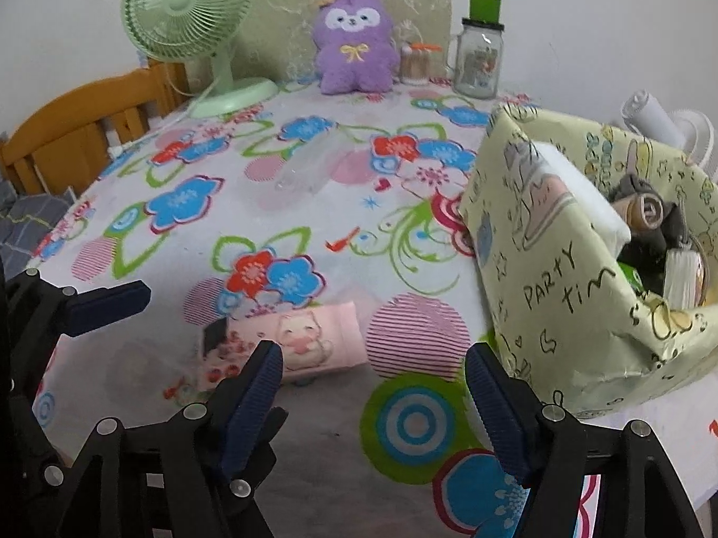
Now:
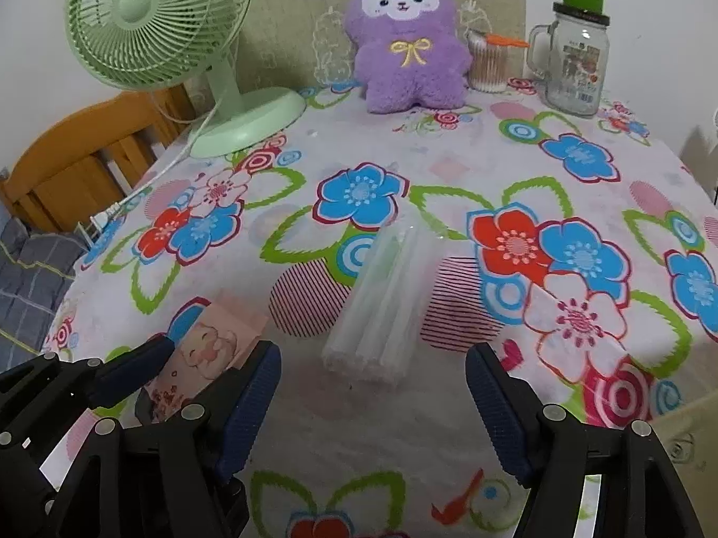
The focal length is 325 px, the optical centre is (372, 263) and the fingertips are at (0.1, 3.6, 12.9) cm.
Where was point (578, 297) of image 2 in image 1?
[435, 167]
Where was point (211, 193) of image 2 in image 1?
[208, 133]
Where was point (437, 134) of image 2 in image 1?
[365, 104]
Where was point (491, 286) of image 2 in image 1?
[376, 161]
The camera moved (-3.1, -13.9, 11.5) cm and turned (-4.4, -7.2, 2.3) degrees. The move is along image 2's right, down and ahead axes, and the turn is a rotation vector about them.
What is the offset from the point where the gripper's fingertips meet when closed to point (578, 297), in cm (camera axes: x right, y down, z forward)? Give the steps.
In image 1: (435, 167)
Lens distortion: too large to triangulate
Depth ≈ 16.7 cm
Right of the camera ≈ 12.5 cm
Down from the camera ≈ 2.0 cm
From the fingertips = (right, down, depth) − fingertips = (12.5, 2.0, 16.7) − (0.1, 3.6, 12.9) = (12.4, -1.6, 3.8) cm
Would closing now pinch that exact spot? no
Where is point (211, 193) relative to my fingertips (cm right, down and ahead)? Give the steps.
In image 1: (208, 133)
Lens distortion: too large to triangulate
Depth ≈ 28.8 cm
Right of the camera ≈ -15.9 cm
Down from the camera ≈ -7.0 cm
From the fingertips = (right, down, depth) − fingertips = (-15.9, -7.0, 28.8) − (0.1, 3.6, 12.9) = (-16.0, -10.6, 15.9) cm
Would closing now pinch that exact spot? no
